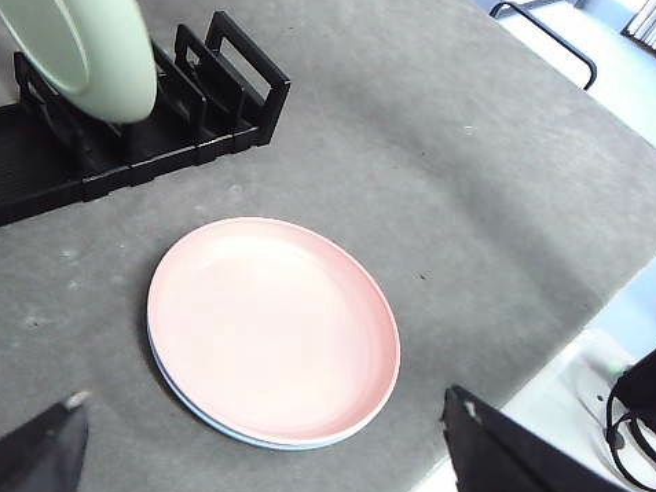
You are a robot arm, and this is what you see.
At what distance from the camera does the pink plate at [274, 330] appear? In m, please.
0.51 m.
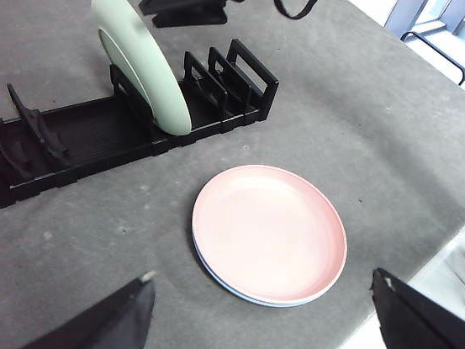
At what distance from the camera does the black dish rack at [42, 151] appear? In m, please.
0.47 m.
